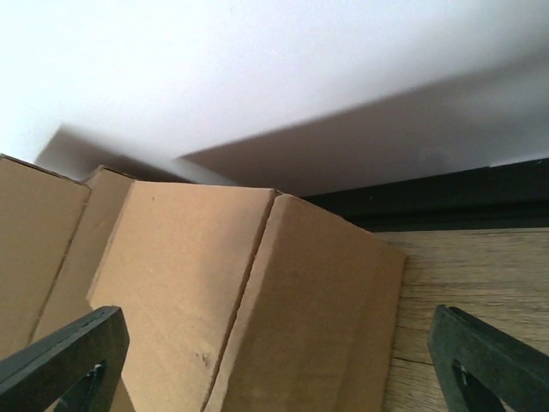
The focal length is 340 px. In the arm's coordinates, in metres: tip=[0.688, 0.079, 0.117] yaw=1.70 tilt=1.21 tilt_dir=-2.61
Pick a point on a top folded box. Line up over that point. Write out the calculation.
Top folded box: at (257, 300)
Going straight down, the gripper lands at: (430, 365)
Offset right in the picture ≈ -0.002 m
Offset up in the picture ≈ 0.006 m
Picture right, in the arm's axes = (cos(yaw), sin(yaw)) = (cos(1.70), sin(1.70)) = (-0.129, 0.992)
Picture up, in the arm's axes = (-sin(yaw), cos(yaw)) = (-0.992, -0.129)
Move = offset right · picture right + offset up · picture up = -0.002 · (-0.129, 0.992) + 0.006 · (-0.992, -0.129) = (-0.006, -0.003) m
New position = tip + move = (0.688, 0.079) + (-0.006, -0.003) = (0.682, 0.076) m
Length of the move = √((-0.006)² + (-0.003)²) = 0.007 m
Lined up before moving (within 0.02 m)? 0.007 < 0.02, so yes
